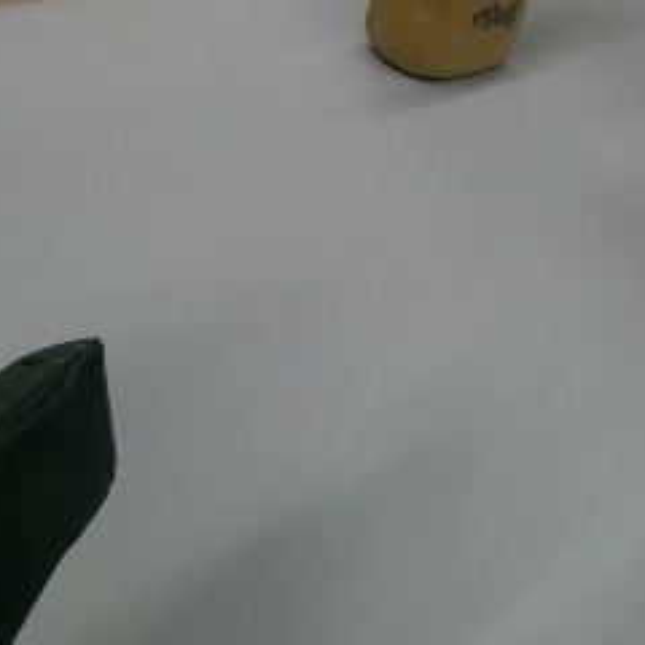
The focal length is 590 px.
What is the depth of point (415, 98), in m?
0.296
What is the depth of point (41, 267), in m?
0.191
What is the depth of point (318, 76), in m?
0.301
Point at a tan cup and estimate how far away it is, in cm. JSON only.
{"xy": [442, 38], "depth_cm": 29.1}
